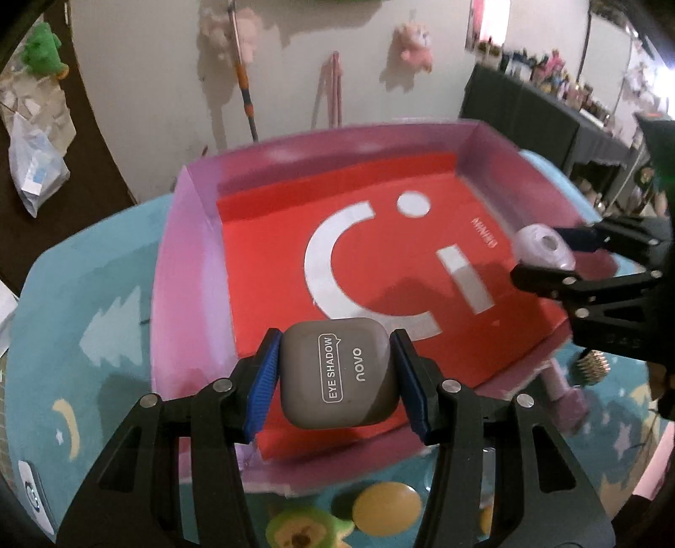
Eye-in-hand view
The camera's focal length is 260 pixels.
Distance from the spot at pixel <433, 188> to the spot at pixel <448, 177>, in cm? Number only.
3.2
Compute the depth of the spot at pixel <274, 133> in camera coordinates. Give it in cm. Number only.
104.0
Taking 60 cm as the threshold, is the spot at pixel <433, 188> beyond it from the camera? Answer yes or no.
no
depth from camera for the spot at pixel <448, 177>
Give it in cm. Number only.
26.0
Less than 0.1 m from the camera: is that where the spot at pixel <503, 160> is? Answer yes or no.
no
